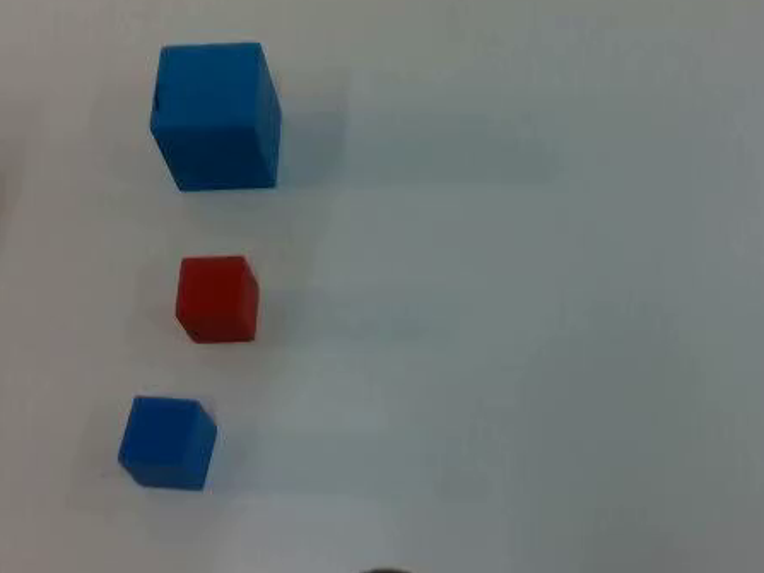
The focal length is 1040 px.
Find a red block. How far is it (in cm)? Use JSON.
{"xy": [217, 288], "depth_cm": 46.9}
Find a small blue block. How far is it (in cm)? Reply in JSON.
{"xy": [170, 440], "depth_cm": 43.6}
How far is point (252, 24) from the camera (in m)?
0.580
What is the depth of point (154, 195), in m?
0.531
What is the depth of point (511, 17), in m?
0.568
